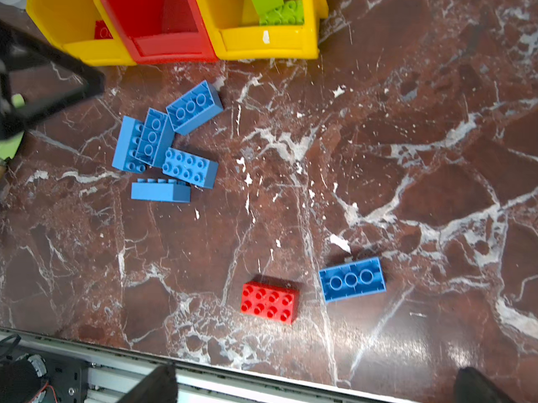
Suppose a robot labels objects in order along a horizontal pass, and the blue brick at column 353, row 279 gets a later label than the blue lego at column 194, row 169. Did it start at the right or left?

Left

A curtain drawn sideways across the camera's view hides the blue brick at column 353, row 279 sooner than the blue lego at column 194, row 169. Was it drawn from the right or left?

Right

